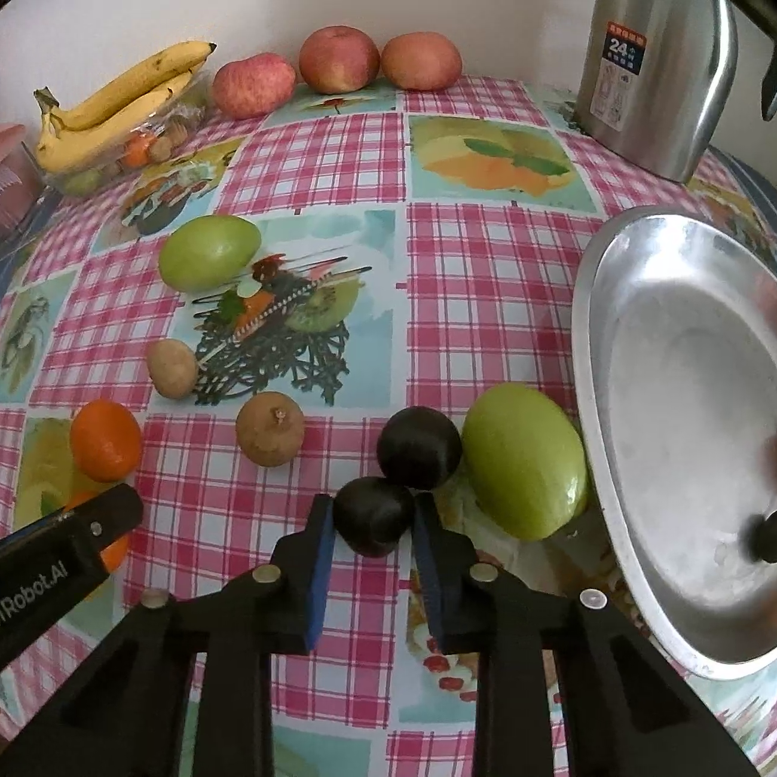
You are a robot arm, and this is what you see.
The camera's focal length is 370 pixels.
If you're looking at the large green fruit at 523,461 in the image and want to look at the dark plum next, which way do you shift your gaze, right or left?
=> Left
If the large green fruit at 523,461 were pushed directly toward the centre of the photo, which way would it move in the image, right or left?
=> Left
